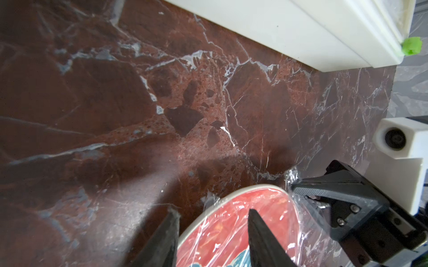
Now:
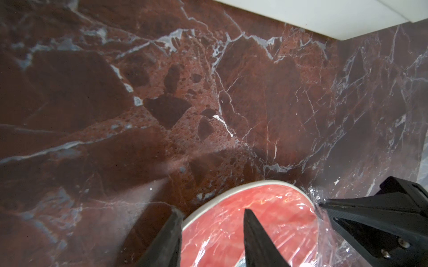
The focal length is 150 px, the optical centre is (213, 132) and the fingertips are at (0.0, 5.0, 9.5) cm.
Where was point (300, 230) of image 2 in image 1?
[286, 232]
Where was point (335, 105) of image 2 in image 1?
[315, 124]
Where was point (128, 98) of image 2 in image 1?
[151, 106]
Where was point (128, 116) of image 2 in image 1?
[150, 123]
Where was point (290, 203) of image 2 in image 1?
[278, 207]
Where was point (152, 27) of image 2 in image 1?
[178, 46]
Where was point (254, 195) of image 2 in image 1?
[249, 199]
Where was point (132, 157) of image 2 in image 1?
[149, 160]
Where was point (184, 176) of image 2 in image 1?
[192, 180]
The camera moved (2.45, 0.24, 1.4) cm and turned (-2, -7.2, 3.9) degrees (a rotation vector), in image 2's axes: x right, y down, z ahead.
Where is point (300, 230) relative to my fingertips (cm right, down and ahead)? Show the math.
Match in image 1: (286, 232)
Lens distortion: small, but non-square pixels can throw off triangulation
Depth by eye ≈ 16.6 cm
Right of the camera ≈ 9.7 cm
Down from the camera ≈ 10.2 cm
Offset = (right, down, depth) - fingertips = (9.7, 10.2, 16.6) - (0.0, 5.0, 9.5) = (9.7, 5.2, 7.1) cm
Would closing now pinch that exact spot? no
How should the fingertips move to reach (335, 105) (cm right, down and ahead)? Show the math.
Match in image 1: (315, 124)
Lens distortion: small, but non-square pixels can throw off triangulation
Depth by eye ≈ 20.2 cm
Right of the camera ≈ 16.5 cm
Down from the camera ≈ -3.4 cm
Offset = (right, down, depth) - fingertips = (16.5, -3.4, 20.2) - (0.0, 5.0, 9.5) = (16.5, -8.4, 10.7) cm
Would closing now pinch that exact spot? no
